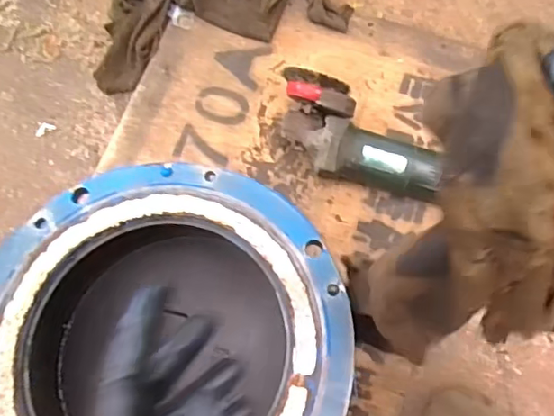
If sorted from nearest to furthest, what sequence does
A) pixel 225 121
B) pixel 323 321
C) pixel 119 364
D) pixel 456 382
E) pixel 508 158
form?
pixel 508 158
pixel 119 364
pixel 323 321
pixel 456 382
pixel 225 121

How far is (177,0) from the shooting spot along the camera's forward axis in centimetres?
79.4

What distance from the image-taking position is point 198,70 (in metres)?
0.780

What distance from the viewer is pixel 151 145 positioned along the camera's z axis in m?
0.749

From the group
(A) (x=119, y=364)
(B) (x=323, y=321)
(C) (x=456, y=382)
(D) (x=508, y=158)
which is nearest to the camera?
(D) (x=508, y=158)

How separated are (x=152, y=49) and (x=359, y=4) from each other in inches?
12.20

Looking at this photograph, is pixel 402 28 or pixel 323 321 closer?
pixel 323 321

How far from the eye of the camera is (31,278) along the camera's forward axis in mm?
561

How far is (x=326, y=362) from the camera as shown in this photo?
1.718 feet

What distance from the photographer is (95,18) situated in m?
0.851

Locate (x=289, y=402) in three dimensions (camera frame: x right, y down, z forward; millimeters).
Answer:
(12, 172, 516)

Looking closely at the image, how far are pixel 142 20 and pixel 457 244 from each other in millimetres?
670

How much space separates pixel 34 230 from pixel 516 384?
22.17 inches

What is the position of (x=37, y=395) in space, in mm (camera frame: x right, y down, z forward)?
(-219, 171, 550)

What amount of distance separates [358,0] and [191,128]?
31.9cm

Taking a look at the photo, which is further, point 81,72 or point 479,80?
point 81,72

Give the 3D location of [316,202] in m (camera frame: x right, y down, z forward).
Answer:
(0.052, -0.008, 0.727)

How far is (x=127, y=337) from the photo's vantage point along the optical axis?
305 millimetres

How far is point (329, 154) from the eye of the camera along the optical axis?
2.195 feet

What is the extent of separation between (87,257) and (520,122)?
0.456 m

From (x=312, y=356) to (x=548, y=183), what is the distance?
33.9 cm

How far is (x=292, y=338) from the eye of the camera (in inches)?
21.08

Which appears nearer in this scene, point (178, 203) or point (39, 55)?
point (178, 203)
